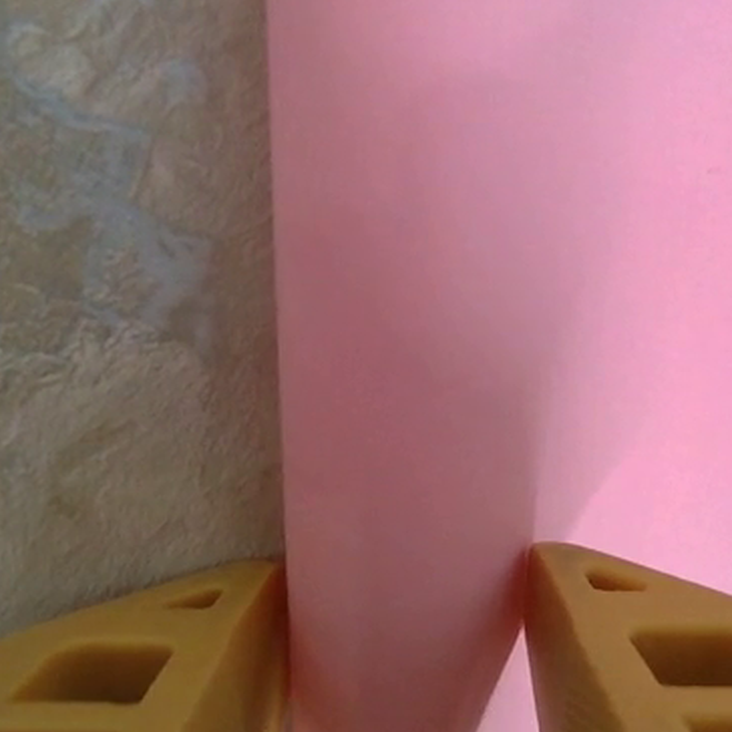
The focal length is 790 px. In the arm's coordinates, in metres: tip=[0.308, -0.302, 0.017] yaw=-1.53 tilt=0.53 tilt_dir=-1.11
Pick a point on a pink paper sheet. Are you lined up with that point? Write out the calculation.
Pink paper sheet: at (568, 39)
Spot straight below the gripper: (394, 580)
Gap right in the picture ≈ 0.019 m
Gap up in the picture ≈ 0.062 m
Picture right, in the arm's axes = (cos(yaw), sin(yaw)) = (cos(-1.53), sin(-1.53)) = (0.041, -0.999)
Picture up, in the arm's axes = (-sin(yaw), cos(yaw)) = (0.999, 0.041)
Move = gap right · picture right + gap up · picture up = 0.019 · (0.041, -0.999) + 0.062 · (0.999, 0.041) = (0.063, -0.016) m
Target = tip + move = (0.308, -0.302) + (0.063, -0.016) = (0.371, -0.318) m
Length of the move = √(0.063² + (-0.016)²) = 0.065 m
Lined up (within 0.02 m)? 0.065 ≥ 0.02, so no
